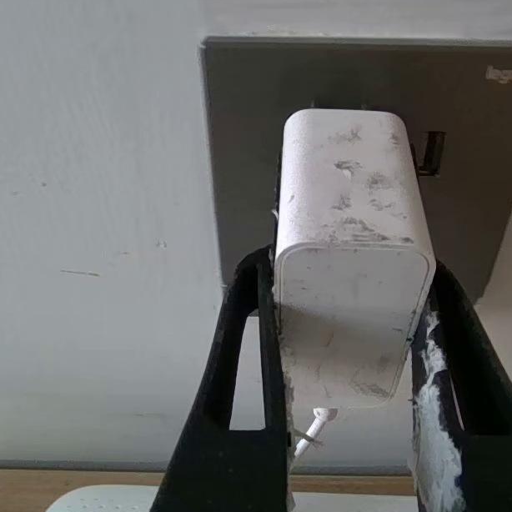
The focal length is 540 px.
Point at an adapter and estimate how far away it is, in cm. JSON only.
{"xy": [352, 235], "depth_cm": 10.3}
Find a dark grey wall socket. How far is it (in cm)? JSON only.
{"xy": [493, 168], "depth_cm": 16.1}
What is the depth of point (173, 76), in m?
0.155
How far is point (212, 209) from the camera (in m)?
0.180
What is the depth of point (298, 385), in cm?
12.7
